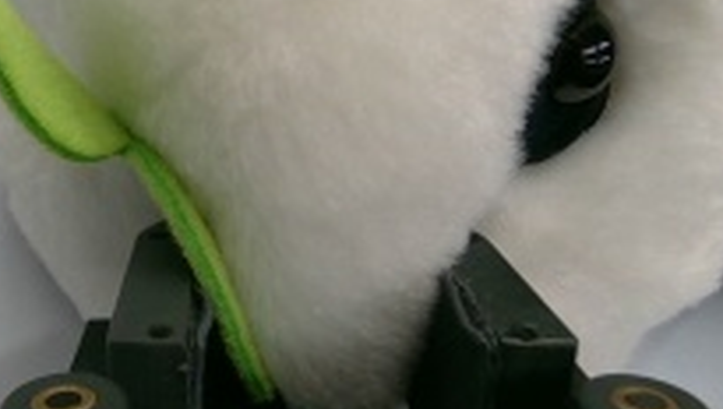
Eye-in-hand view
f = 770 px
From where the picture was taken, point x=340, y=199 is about 8.5 centimeters away.
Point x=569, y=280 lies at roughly 11.2 centimeters from the camera.
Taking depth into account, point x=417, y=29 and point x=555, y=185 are 2.7 centimeters apart.
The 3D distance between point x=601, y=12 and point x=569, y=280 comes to 3.6 centimeters.
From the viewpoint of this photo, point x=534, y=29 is 10.3 centimeters away.
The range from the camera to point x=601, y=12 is 10.1 centimeters.
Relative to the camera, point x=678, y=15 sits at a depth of 10.1 centimeters.
